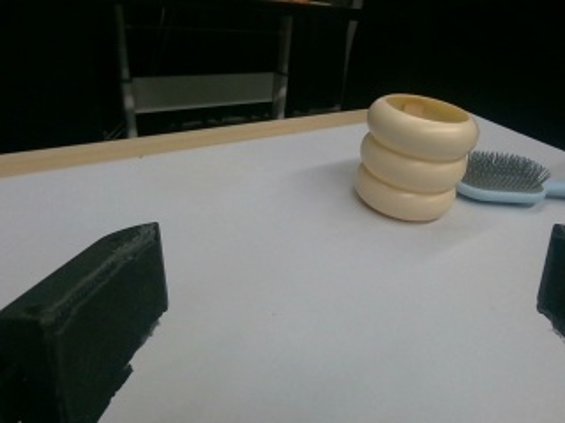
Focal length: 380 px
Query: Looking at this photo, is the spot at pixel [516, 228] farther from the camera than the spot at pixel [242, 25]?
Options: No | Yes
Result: No
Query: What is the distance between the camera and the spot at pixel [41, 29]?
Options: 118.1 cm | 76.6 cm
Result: 118.1 cm
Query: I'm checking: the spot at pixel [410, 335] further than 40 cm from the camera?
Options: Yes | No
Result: No
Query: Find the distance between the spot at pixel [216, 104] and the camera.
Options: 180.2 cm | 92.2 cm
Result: 180.2 cm
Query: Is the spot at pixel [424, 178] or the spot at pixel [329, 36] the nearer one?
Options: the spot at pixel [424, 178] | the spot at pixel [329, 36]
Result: the spot at pixel [424, 178]
